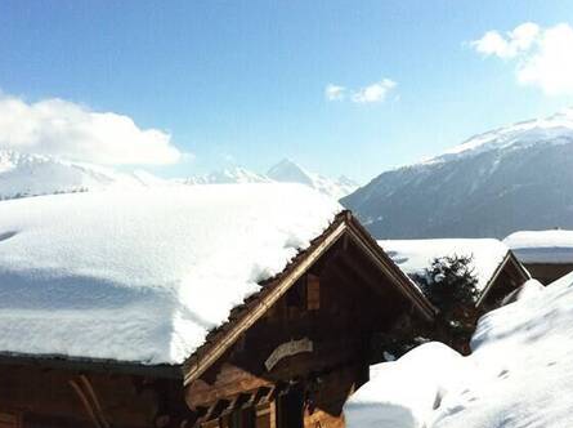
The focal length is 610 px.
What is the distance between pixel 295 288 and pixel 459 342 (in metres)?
5.67

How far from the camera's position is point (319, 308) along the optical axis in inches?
431

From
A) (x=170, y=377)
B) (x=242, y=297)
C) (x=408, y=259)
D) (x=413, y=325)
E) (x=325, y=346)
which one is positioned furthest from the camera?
(x=408, y=259)

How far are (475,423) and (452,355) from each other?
3085 mm

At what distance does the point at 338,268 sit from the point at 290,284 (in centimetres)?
333

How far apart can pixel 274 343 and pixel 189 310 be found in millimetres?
3149

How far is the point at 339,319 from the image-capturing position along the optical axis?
11.6 meters

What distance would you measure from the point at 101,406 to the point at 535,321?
5.11 meters

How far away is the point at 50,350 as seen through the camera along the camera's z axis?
6704 mm

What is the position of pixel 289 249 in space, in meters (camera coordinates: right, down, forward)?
(0.03, 0.50, 8.60)

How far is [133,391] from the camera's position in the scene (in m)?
7.15

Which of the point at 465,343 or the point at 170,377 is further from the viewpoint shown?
the point at 465,343

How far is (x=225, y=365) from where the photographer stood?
8254 mm

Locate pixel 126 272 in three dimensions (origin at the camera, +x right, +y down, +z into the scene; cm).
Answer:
(-198, 73, 754)

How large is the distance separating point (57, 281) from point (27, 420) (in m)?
1.95

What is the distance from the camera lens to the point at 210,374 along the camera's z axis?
7.84 m

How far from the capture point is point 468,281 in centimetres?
1443

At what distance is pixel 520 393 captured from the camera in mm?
4176

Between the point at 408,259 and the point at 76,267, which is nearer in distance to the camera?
the point at 76,267

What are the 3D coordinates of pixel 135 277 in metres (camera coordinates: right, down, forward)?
(-1.82, 0.77, 7.34)

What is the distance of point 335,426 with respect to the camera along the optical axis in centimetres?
1153

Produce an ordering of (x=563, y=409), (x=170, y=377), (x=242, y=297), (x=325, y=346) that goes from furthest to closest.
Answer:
1. (x=325, y=346)
2. (x=242, y=297)
3. (x=170, y=377)
4. (x=563, y=409)

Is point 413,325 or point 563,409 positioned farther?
point 413,325
